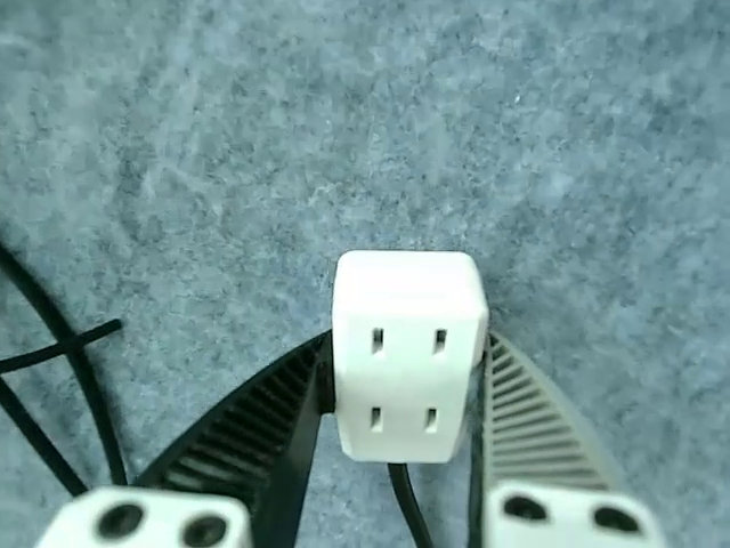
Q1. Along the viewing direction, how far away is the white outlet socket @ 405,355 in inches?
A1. 4.4 in

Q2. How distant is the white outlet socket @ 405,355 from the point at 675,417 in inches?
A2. 3.2 in

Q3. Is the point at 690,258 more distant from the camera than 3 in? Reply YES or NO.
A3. YES

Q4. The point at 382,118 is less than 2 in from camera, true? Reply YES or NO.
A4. NO

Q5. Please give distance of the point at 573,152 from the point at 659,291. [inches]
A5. 1.6 in

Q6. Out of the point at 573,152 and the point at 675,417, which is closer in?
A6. the point at 573,152

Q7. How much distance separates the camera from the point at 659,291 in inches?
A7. 5.0 in

